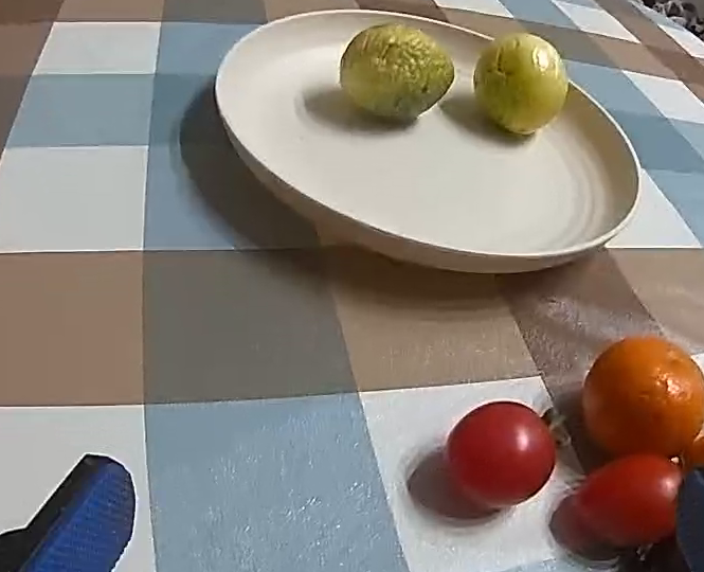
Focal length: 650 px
Could you check if pixel (119, 248) is closer to the camera than 10 cm?
A. No B. Yes
A

Could you check if pixel (507, 337) is closer to the camera than 49 cm?
A. No B. Yes
B

Could you check if pixel (120, 409) is closer to the camera than 30 cm?
A. Yes B. No
A

Could you check if pixel (651, 146) is closer to the camera than 60 cm?
A. No B. Yes
B

Could you check if pixel (113, 211) is closer to the camera than 12 cm?
A. No B. Yes
A

Could you check if pixel (661, 29) is closer to the camera than 130 cm?
A. Yes B. No
A

Measure how far pixel (120, 409) and pixel (119, 248) are from each other.
A. 6.7 cm B. 3.3 cm C. 13.7 cm D. 27.8 cm
A

